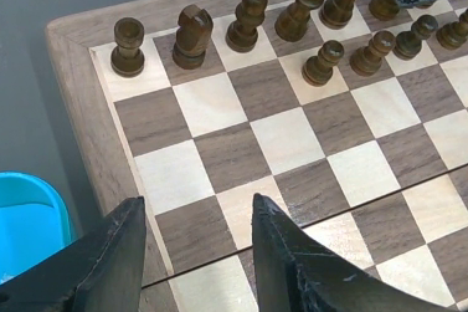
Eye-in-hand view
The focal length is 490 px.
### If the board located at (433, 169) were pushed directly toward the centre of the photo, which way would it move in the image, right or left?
left

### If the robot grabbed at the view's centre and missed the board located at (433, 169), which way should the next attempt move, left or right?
right

